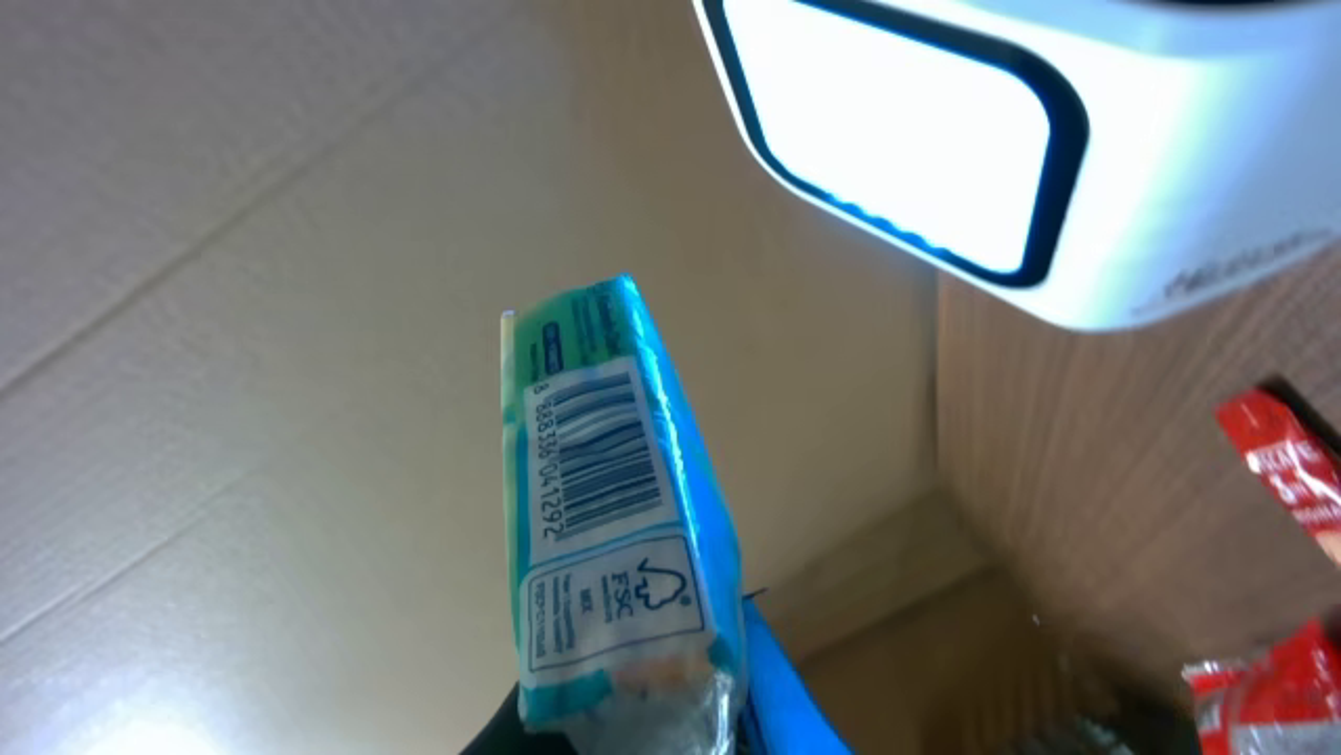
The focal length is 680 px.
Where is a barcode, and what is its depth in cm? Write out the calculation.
Pixel: (608, 472)
Edges: (558, 464), (648, 443)
Span in the image = √((648 − 558)² + (464 − 443)²) = 92 px
True span ≈ 1.1 cm
Depth = focal length × true span ÷ span in the image = 680 × 1.1 ÷ 92 = 8.1 cm
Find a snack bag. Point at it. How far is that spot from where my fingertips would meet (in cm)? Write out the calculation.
Where the fingertips would meet: at (662, 626), depth ≈ 9.5 cm
Snack bag: at (621, 535), depth ≈ 7.3 cm
Forward = object depth − fingertip depth = 7.3 − 9.5 = -2.2 cm
Right of the fingertips ≈ -0.4 cm
Down from the fingertips ≈ -1.8 cm
Straight-line distance = √(forward² + right² + down²) = √((-2.2)² + (-0.4)² + (-1.8)²) = 2.9 cm
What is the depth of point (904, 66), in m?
0.120
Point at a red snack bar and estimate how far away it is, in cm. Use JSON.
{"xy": [1287, 458], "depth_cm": 20.0}
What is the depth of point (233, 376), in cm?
24.9
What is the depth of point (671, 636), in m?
0.064
